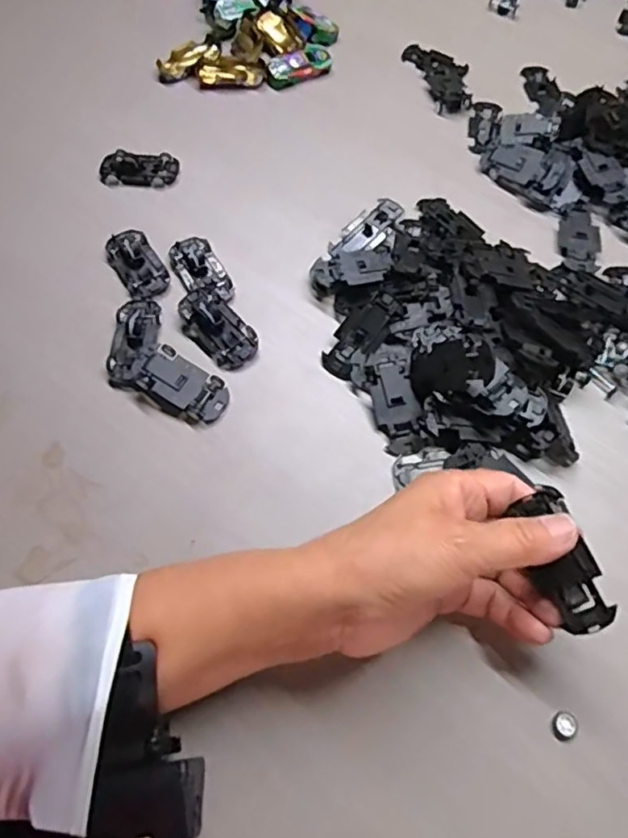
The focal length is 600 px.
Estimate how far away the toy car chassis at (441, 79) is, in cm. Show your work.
Endpoints: (413, 43), (461, 112)
Actual size ≈ 7.9 cm
Size in the image = √((461 - 413)² + (112 - 43)²) = 84 px
Depth = focal length × actual size / size in the image = 600 × 7.9 / 84 = 56.4 cm
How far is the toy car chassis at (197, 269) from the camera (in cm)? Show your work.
Endpoints: (189, 237), (229, 302)
Actual size ≈ 5.6 cm
Size in the image = √((229 - 189)² + (302 - 237)²) = 76 px
Depth = focal length × actual size / size in the image = 600 × 5.6 / 76 = 44.2 cm
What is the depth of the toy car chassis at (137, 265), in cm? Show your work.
Endpoints: (116, 233), (158, 296)
Actual size ≈ 5.7 cm
Size in the image = √((158 - 116)² + (296 - 233)²) = 76 px
Depth = focal length × actual size / size in the image = 600 × 5.7 / 76 = 45.0 cm
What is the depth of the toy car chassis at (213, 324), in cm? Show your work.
Endpoints: (184, 296), (250, 362)
Actual size ≈ 6.5 cm
Size in the image = √((250 - 184)² + (362 - 296)²) = 93 px
Depth = focal length × actual size / size in the image = 600 × 6.5 / 93 = 41.9 cm
